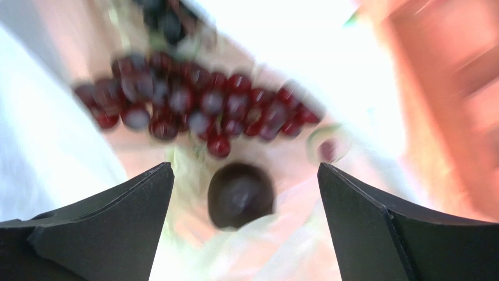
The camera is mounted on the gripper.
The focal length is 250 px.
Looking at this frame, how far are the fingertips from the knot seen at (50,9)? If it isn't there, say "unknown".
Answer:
unknown
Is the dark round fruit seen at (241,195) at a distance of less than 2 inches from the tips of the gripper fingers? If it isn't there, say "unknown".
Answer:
nope
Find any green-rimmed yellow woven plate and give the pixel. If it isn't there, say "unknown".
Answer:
unknown
